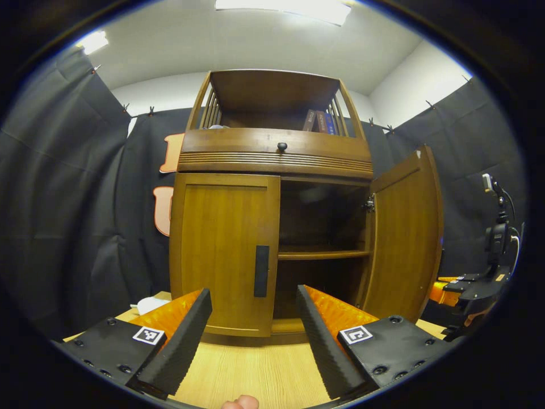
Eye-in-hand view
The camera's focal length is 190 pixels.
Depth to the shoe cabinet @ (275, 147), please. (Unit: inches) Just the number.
19.1
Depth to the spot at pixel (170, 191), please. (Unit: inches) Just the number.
35.4
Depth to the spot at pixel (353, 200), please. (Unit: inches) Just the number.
23.9
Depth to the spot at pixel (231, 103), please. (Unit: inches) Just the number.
32.7
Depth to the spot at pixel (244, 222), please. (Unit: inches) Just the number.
17.6
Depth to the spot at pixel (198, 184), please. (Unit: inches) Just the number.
17.5
